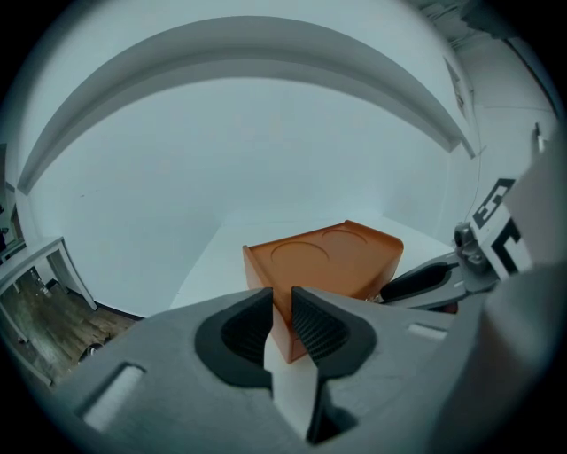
**Question:** Let me know the depth of the point at (243, 164).
**Answer:** The camera is 0.451 metres from the point at (243, 164).

**Question:** Work out how far the point at (318, 178) is from the point at (243, 164).
**Answer:** Somewhere around 0.299 metres.

**Question:** Is the point at (322, 131) less than 0.2 metres out from the lens? Return a boolean.
**Answer:** false

**Question:** If I'm looking through this camera, how far away is the point at (295, 290)?
**Answer:** The camera is 0.095 metres from the point at (295, 290).

**Question:** Can you tell me which is farther away, the point at (318, 178) or the point at (231, 138)?
**Answer:** The point at (318, 178), I'd say.

**Question:** Work out how far the point at (391, 164) is from the camera's viewpoint.
**Answer:** The point at (391, 164) sits about 0.554 metres away.

**Question:** The point at (276, 145) — depth?
**Answer:** It's roughly 0.449 metres from the lens.

**Question:** How far does the point at (231, 138) sit from the point at (391, 164)?
**Answer:** 0.762 metres

